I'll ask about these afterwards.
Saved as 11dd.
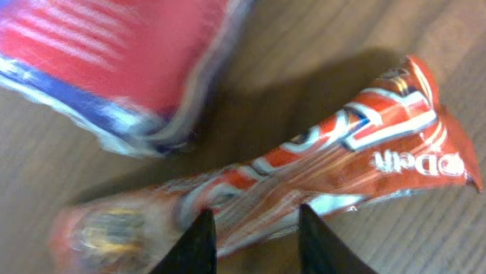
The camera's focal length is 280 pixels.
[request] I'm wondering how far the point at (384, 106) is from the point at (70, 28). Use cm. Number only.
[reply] 10.9
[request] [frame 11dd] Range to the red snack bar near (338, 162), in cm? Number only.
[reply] 9.5
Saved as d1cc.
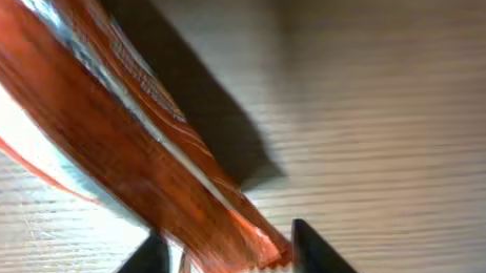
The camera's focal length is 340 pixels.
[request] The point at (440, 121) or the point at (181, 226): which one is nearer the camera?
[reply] point at (181, 226)
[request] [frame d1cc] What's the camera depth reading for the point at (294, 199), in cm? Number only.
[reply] 14.1
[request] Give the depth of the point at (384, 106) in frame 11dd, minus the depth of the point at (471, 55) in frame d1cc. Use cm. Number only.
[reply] -2.5
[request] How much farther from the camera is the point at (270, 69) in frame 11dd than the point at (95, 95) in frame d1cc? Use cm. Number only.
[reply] 4.8
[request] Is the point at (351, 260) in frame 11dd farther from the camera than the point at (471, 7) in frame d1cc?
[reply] no
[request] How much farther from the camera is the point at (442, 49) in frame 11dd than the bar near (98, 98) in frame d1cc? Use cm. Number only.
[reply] 3.5
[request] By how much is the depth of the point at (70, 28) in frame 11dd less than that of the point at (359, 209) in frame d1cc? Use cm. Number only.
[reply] 5.7
